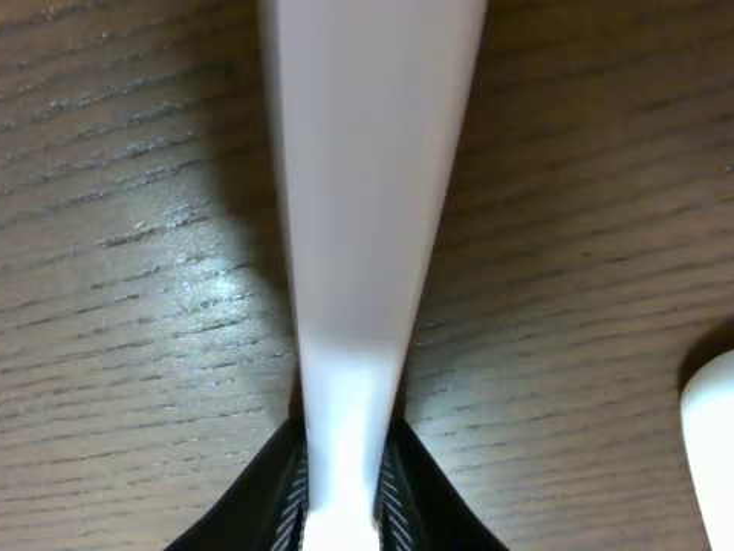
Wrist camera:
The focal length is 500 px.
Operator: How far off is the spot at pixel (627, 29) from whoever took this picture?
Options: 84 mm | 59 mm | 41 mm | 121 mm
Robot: 59 mm
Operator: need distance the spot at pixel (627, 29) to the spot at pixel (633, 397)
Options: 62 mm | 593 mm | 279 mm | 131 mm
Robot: 62 mm
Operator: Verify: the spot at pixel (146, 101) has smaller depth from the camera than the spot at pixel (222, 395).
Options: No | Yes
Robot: Yes
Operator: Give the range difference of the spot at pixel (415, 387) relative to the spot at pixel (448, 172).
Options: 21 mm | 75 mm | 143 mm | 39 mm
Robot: 21 mm
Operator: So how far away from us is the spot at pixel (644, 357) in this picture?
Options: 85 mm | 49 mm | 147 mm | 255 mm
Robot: 85 mm
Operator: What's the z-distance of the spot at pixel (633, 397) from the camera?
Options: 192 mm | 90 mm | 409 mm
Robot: 90 mm
